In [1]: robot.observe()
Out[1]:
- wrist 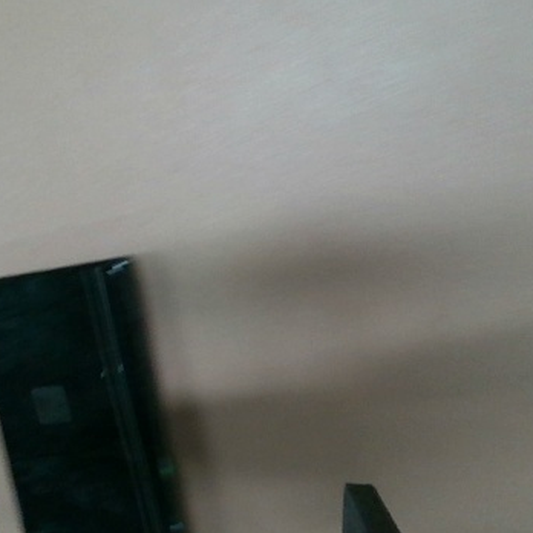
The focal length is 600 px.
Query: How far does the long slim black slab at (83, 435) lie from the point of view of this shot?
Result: 24.5 cm
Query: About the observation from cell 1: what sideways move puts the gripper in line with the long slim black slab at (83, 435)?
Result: Left: 4.0 cm
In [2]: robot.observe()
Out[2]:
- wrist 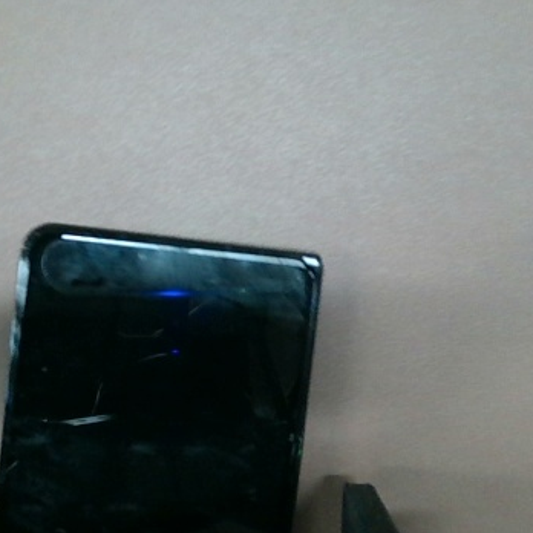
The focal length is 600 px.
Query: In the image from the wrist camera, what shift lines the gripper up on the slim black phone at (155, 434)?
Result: Left: 0.1 cm and up: 2.7 cm
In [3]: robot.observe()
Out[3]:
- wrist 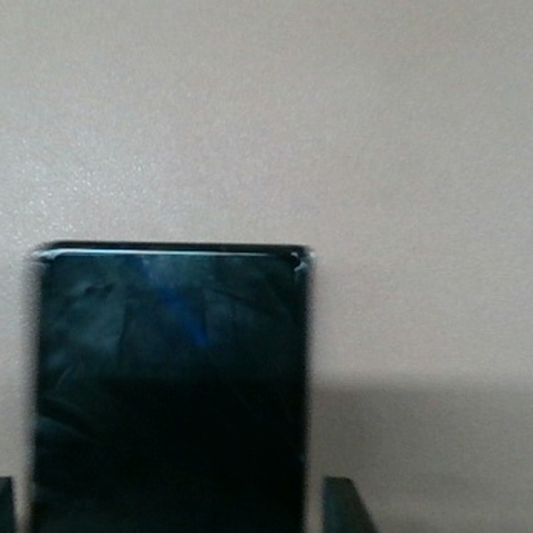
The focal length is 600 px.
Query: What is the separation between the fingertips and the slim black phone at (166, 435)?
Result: 3.8 cm
